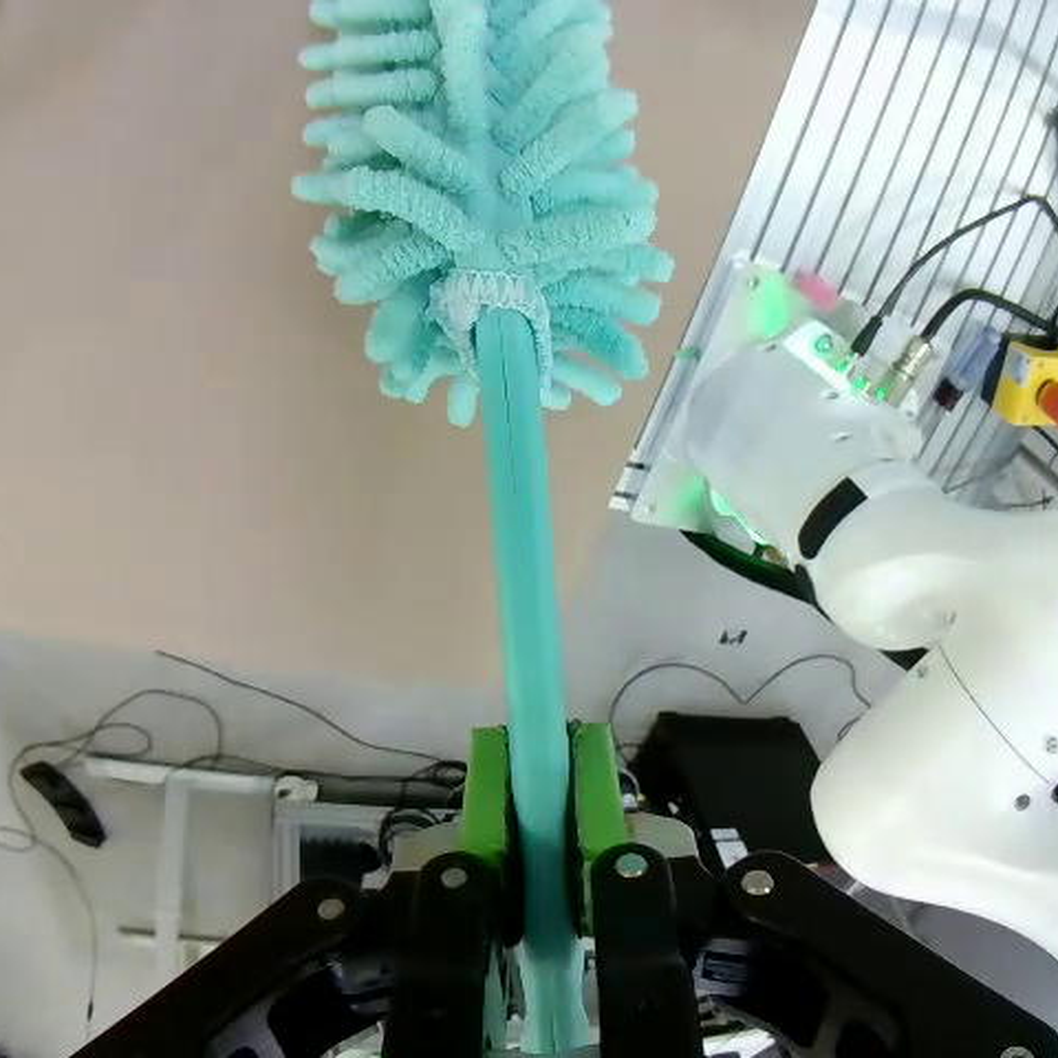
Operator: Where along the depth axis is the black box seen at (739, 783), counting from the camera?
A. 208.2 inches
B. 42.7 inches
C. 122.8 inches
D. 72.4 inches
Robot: D. 72.4 inches
